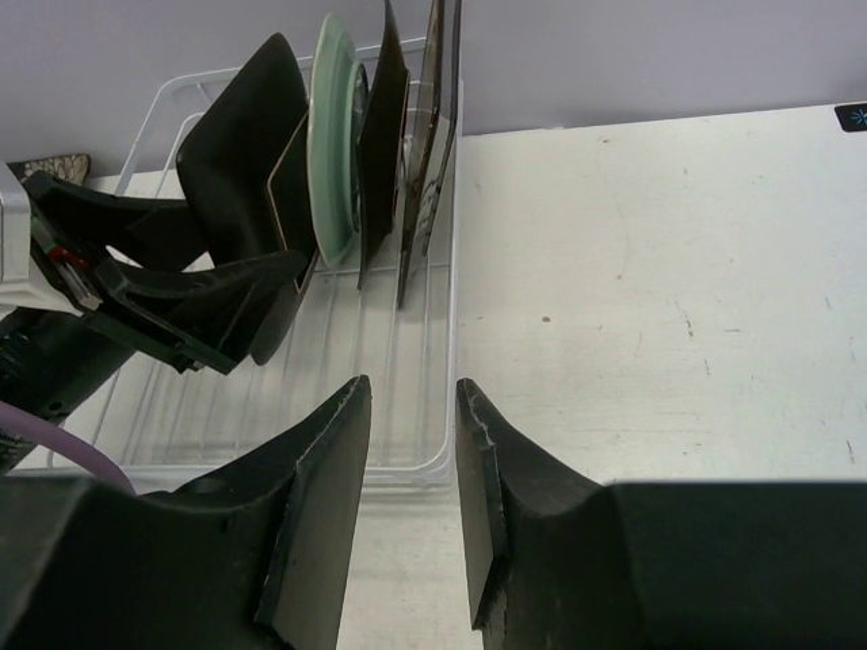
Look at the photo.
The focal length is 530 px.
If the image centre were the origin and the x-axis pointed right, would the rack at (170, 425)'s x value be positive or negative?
Negative
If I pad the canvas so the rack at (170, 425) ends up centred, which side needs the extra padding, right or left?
Left
